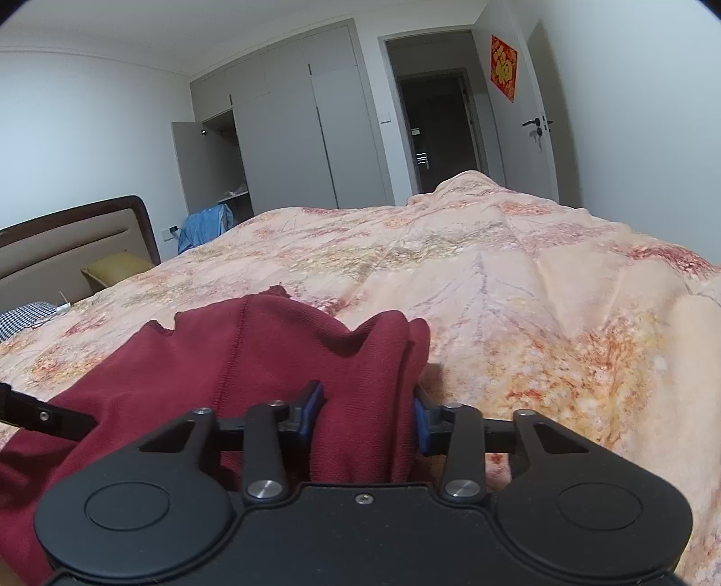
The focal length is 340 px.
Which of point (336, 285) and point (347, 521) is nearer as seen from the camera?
point (347, 521)

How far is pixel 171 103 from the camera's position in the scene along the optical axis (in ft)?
7.682

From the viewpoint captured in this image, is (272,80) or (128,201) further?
(272,80)

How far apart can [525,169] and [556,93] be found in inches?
26.86

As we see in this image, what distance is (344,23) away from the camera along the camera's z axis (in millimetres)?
2158

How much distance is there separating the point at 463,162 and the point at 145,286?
13.002ft

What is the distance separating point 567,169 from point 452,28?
60.57 inches

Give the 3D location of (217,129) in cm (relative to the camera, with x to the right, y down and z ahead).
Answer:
(-156.6, -191.9, 297.5)

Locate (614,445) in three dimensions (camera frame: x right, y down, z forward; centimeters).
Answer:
(10.4, 5.6, 10.5)

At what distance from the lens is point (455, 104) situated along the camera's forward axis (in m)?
3.570

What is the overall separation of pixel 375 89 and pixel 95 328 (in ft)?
8.892

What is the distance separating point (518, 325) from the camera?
0.666 ft

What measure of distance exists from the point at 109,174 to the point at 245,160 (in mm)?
1287

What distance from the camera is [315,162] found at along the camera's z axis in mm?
2669

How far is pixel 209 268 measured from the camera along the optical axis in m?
0.827

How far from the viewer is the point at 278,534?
0.154 ft

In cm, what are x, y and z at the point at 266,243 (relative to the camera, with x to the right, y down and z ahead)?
(-33.5, -22.8, 109.9)

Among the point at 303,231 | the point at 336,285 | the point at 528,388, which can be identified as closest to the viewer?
the point at 528,388

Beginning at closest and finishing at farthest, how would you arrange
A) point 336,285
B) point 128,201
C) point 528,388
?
1. point 528,388
2. point 336,285
3. point 128,201

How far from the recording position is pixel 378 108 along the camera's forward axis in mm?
2432

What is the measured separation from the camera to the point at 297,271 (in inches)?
19.77

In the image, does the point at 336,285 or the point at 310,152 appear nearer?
the point at 336,285

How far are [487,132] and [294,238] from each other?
132.22 inches
